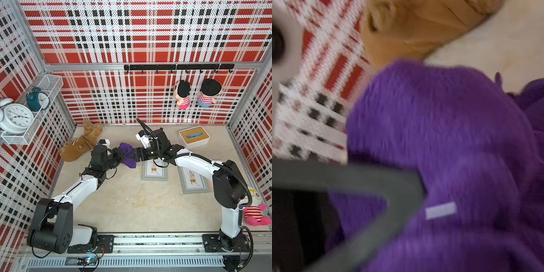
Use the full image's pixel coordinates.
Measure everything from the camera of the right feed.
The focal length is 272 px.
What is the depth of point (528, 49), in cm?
32.2
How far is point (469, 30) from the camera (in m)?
0.400
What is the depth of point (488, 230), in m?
0.086
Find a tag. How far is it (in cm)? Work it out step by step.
Position in the image: (440, 210)
Opposite edges: (425, 214), (456, 207)
Size in the image = √((456 − 425)² + (214 − 207)²) = 32 px
True size ≈ 1.1 cm
Distance from the camera = focal length × true size ÷ size in the image = 272 × 1.1 ÷ 32 = 9.4 cm
